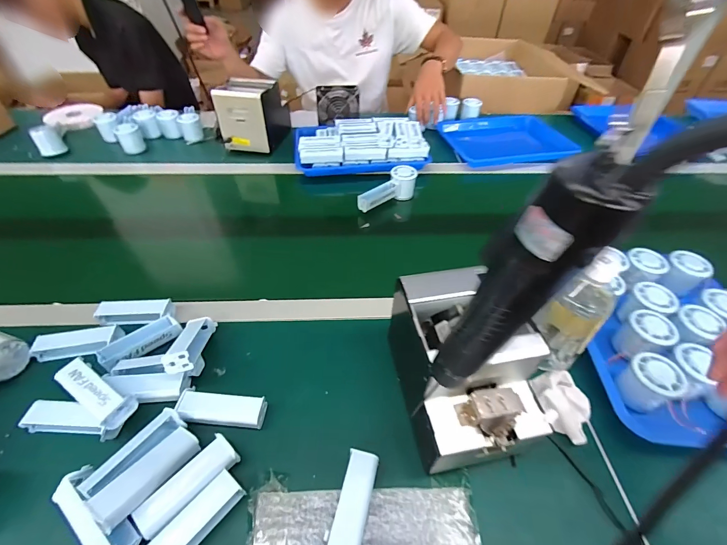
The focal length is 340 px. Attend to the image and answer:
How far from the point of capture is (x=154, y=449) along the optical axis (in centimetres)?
37.5

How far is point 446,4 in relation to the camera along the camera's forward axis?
2052mm

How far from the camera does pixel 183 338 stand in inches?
17.79

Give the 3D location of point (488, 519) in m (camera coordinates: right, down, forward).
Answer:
(0.133, 0.264, 0.356)

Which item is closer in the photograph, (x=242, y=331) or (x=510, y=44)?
(x=242, y=331)

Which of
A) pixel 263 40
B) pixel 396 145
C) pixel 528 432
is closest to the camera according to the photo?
pixel 528 432

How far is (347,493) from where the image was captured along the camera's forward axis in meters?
0.346

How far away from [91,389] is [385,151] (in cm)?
70.9

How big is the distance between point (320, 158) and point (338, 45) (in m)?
0.537

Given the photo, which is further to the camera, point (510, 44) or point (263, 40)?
point (510, 44)

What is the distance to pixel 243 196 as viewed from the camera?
1.025 m

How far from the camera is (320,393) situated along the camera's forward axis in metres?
0.453

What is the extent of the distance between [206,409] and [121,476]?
10.0 cm

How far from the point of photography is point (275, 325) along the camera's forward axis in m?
0.515

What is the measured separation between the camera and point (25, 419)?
0.406m

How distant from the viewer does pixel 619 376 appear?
0.462m

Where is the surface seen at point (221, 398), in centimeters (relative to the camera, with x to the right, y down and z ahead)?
(-18.7, 16.6, 44.4)

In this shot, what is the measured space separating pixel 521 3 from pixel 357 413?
8.616 feet

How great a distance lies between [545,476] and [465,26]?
2524 mm

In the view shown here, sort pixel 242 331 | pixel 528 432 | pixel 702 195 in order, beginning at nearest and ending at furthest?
pixel 528 432 → pixel 242 331 → pixel 702 195

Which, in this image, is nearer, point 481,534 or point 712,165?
point 481,534

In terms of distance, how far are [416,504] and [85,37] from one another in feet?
5.521

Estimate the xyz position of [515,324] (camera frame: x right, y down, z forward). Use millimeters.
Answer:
(91, 31, 200)
